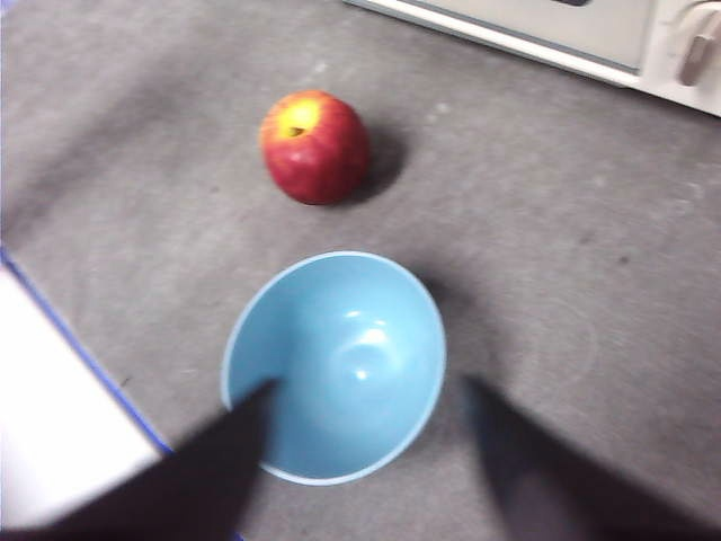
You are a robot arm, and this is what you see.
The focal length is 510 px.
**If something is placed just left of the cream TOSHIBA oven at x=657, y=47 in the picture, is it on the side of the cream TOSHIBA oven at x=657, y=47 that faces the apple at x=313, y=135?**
Yes.

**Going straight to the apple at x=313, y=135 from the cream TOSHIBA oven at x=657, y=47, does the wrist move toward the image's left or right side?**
Left.

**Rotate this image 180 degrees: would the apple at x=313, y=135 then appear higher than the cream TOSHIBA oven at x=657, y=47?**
Yes.

